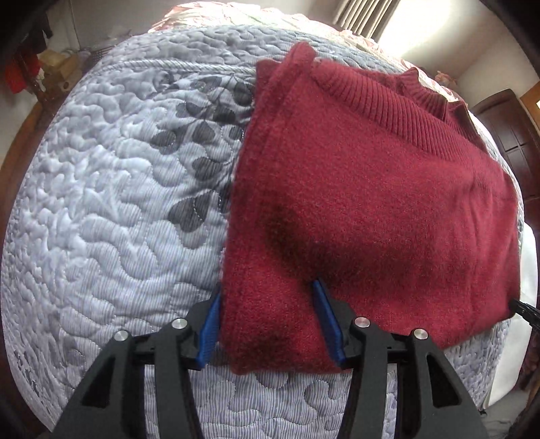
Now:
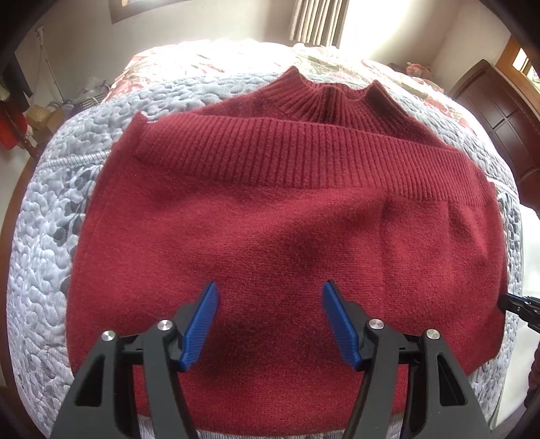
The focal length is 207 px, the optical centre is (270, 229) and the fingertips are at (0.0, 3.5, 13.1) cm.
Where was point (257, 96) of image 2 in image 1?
[397, 79]
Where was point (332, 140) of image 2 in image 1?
[445, 132]
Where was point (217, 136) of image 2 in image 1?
[384, 97]
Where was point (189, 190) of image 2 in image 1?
[373, 131]
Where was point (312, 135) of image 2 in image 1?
[436, 124]
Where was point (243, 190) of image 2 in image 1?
[410, 147]
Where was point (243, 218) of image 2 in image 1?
[416, 167]
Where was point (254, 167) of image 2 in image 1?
[412, 133]
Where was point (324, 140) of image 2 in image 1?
[443, 130]
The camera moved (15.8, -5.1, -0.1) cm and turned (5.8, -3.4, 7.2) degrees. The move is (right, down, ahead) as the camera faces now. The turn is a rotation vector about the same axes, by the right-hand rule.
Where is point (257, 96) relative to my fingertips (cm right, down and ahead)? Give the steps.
In image 1: (397, 79)
Lens distortion: too large to triangulate
Estimated depth: about 18.0 cm
Right of the camera: about -1.4 cm
Down from the camera: about -13.7 cm
Offset = (right, down, depth) - fingertips = (-1.4, -13.7, 18.0) - (0.0, 3.5, 13.1) = (-1.4, -17.2, 4.9) cm
Between the fingers? no
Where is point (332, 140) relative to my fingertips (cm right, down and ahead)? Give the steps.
In image 1: (445, 132)
Lens distortion: too large to triangulate
Estimated depth: about 17.0 cm
Right of the camera: about 5.6 cm
Down from the camera: about -8.1 cm
Offset = (right, down, depth) - fingertips = (5.6, -8.1, 17.0) - (0.0, 3.5, 13.1) = (5.6, -11.6, 3.9) cm
Between the fingers? no
